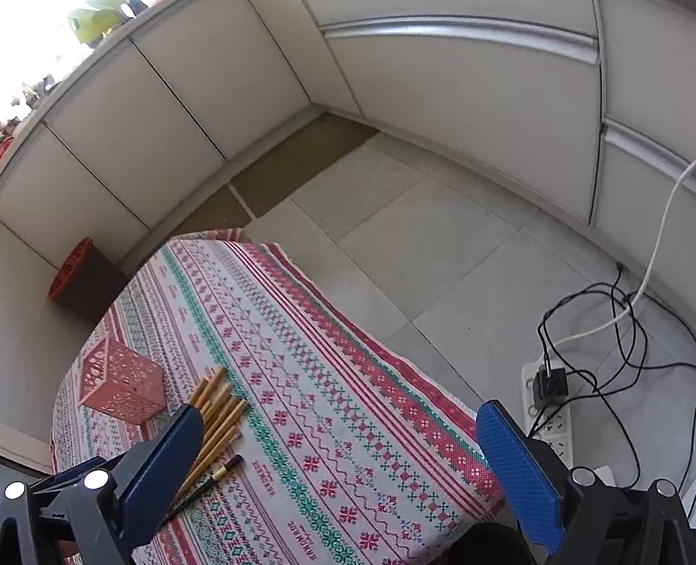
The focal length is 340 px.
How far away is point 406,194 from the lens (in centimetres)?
80.8

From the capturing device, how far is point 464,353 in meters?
0.531

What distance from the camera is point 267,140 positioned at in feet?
4.060

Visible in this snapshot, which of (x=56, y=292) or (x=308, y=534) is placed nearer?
(x=308, y=534)

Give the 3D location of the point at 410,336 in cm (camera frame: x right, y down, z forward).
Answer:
(11.0, 9.5, 59.0)

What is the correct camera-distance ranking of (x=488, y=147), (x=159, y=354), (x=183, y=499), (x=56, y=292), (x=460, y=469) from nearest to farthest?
(x=460, y=469), (x=183, y=499), (x=159, y=354), (x=488, y=147), (x=56, y=292)

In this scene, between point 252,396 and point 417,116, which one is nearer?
point 252,396

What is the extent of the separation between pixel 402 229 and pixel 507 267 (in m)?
0.252

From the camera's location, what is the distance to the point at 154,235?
1196mm

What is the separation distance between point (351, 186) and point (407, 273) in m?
0.369

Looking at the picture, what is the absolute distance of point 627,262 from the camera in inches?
17.93

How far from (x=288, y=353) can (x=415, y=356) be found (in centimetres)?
29.1

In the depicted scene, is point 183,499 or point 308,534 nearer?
point 308,534

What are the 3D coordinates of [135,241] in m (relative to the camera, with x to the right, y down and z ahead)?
(-0.843, -0.181, 1.159)

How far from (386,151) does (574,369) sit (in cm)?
78.1

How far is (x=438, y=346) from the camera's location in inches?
21.89

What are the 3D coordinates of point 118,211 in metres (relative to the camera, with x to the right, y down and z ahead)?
(-0.856, -0.288, 1.049)

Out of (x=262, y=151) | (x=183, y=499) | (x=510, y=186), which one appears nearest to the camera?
(x=183, y=499)

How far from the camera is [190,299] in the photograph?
0.470m

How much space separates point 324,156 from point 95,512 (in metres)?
1.130

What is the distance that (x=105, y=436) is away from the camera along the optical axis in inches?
15.15

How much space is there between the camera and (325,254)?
0.799 meters

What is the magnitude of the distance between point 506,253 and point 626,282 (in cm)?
24.8
